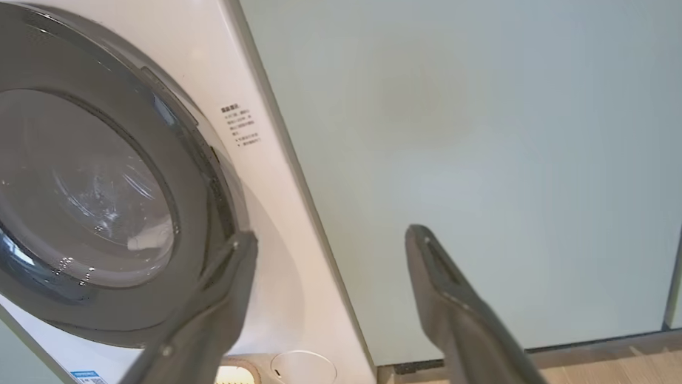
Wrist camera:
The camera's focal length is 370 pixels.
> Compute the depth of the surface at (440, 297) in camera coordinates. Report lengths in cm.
Estimated at 7.7 centimeters.
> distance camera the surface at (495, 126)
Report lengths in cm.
35.6 centimeters or so.
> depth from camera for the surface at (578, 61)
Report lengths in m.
0.323 meters, roughly.
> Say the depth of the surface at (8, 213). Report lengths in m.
About 0.475 meters from the camera.
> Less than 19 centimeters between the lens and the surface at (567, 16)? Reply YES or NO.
NO
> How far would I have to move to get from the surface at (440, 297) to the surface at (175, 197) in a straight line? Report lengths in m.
They're about 0.381 meters apart.
